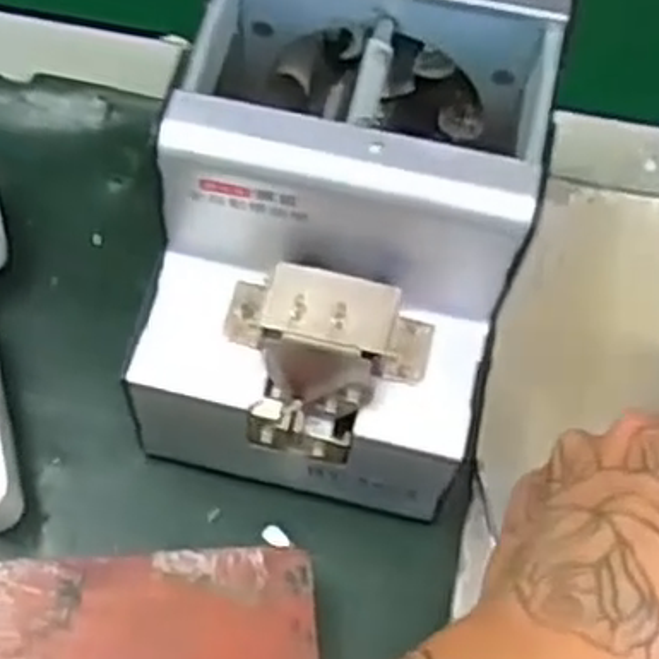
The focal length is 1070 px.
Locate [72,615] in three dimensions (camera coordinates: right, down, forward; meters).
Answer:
(-0.093, 0.103, 0.376)

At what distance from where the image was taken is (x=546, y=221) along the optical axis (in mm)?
514

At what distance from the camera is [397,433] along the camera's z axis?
1.239ft

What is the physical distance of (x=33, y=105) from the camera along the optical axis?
0.51m

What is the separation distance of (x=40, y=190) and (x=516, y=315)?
0.746ft

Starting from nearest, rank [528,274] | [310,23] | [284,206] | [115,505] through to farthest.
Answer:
1. [284,206]
2. [310,23]
3. [115,505]
4. [528,274]

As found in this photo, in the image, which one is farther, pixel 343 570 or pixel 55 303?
pixel 55 303

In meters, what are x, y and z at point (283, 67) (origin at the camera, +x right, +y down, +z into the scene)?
(-0.019, -0.105, 0.434)

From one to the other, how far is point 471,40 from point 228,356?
145mm

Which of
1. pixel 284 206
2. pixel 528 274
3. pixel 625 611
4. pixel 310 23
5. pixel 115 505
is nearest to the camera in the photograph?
pixel 625 611

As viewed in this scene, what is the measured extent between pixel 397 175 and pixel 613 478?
0.387 ft

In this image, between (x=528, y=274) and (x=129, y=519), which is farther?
(x=528, y=274)

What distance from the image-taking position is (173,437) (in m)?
0.43

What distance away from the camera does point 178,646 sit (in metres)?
0.37

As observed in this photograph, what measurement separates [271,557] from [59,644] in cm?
8.3

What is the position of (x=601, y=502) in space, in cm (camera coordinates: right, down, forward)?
(8.5, 5.4, 34.0)

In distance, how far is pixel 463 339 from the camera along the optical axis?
390 mm

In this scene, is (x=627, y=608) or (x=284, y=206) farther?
(x=284, y=206)

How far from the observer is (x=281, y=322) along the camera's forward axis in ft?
1.21

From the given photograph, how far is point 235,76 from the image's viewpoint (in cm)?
42.5

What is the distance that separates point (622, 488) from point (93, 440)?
0.741 feet

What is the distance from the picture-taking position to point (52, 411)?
46.0 centimetres

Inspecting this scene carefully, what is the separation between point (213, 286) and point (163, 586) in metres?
0.11
